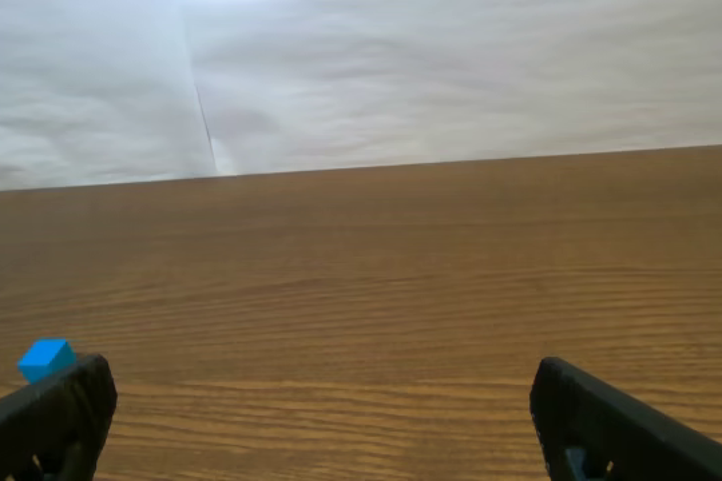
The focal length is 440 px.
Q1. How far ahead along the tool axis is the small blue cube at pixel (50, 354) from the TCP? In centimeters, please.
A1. ~17.7 centimeters

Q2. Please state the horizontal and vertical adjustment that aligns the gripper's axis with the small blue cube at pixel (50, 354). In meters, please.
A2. left 0.211 meters / down 0.158 meters

